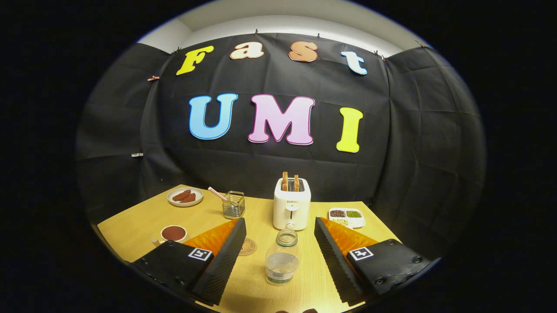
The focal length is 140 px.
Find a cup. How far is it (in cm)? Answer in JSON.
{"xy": [172, 233], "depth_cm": 24.2}
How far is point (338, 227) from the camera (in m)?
0.11
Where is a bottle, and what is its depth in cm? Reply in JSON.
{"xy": [283, 253], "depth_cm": 18.4}
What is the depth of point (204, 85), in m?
0.70
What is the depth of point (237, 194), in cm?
60.3
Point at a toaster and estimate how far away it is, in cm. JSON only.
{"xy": [290, 201], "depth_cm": 42.5}
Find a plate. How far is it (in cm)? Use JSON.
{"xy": [179, 190], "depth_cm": 62.8}
